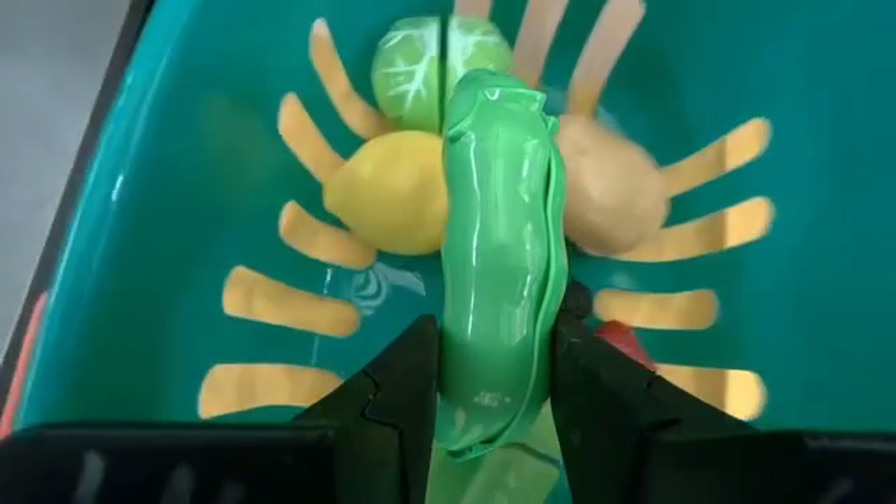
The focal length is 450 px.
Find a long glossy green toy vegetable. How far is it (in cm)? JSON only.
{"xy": [506, 266], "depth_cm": 9.2}
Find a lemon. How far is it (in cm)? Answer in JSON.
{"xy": [384, 191], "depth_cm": 14.2}
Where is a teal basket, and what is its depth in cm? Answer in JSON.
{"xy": [154, 343], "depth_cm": 9.1}
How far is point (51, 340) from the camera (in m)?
0.070
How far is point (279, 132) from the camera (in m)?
0.128
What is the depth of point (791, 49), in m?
0.126
